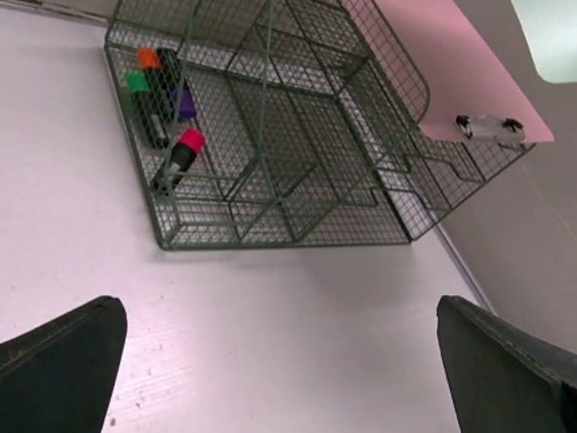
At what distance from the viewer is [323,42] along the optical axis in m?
0.88

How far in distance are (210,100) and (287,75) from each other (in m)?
0.20

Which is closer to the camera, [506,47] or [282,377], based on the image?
[282,377]

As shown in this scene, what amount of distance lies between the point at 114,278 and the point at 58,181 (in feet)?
0.37

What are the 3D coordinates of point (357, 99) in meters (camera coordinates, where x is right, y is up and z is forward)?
(0.120, 0.202, 0.920)

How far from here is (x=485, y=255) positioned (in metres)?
0.84

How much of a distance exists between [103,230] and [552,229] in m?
0.62

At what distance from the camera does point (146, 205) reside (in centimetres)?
54.5

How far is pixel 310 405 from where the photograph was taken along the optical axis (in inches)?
19.89

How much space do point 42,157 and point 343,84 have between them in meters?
0.54

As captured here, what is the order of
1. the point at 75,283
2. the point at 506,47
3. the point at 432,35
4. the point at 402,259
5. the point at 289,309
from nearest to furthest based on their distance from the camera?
the point at 75,283 → the point at 289,309 → the point at 432,35 → the point at 402,259 → the point at 506,47

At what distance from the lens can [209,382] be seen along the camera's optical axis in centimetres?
46.3

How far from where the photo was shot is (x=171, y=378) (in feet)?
1.46

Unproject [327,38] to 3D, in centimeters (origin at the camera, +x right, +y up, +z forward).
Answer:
(6.5, 29.1, 87.5)

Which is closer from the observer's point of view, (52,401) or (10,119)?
(52,401)

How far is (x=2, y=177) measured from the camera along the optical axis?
0.47 meters

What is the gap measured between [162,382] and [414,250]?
0.45 meters

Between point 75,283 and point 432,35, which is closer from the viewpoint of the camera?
point 75,283

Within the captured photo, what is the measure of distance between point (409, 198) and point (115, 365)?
74.6cm

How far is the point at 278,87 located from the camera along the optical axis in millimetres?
822

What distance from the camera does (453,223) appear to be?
0.88 meters

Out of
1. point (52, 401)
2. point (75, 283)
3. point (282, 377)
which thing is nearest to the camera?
point (52, 401)

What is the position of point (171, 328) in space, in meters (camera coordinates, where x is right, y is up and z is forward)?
(-0.107, -0.102, 0.476)
